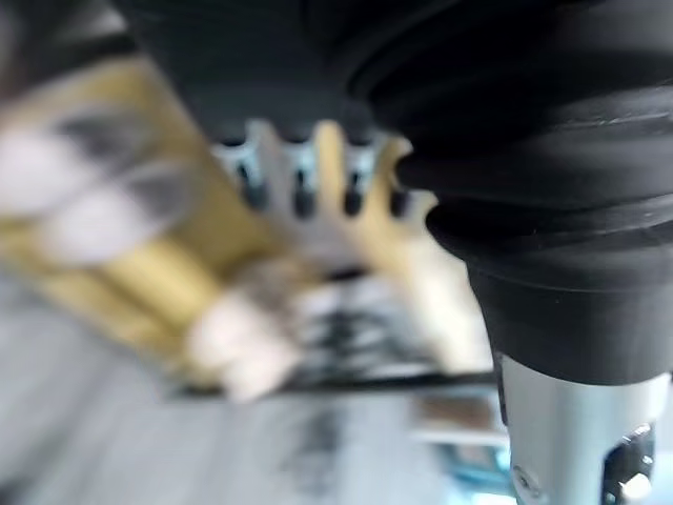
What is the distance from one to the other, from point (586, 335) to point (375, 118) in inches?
2.84

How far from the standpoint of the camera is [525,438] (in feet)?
0.350

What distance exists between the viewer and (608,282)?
0.066m

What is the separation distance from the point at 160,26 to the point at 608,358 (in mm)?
129

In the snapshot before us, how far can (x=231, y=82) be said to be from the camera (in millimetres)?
89

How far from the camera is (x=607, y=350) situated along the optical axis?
79mm

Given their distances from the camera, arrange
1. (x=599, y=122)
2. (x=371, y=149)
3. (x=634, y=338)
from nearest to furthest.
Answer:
1. (x=599, y=122)
2. (x=634, y=338)
3. (x=371, y=149)

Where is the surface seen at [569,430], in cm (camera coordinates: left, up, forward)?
(-6.4, -4.6, 9.4)

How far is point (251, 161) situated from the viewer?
140mm

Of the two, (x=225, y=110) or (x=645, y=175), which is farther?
(x=225, y=110)

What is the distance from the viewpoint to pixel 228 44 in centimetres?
7.6

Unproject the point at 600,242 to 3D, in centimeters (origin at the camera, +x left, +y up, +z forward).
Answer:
(-5.1, 0.6, 6.5)

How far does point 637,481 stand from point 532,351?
53 millimetres

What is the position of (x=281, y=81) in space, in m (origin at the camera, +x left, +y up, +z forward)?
(0.016, 0.049, 0.086)

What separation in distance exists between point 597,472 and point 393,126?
114 mm

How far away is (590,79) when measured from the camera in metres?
0.050

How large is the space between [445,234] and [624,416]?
68 millimetres

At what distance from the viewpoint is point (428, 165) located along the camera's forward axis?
0.243 feet

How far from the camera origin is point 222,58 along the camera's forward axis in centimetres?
8.0

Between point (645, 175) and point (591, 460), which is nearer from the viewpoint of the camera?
point (645, 175)

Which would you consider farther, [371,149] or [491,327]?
[371,149]

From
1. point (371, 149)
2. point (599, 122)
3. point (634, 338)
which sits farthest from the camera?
point (371, 149)

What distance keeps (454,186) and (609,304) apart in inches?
1.70
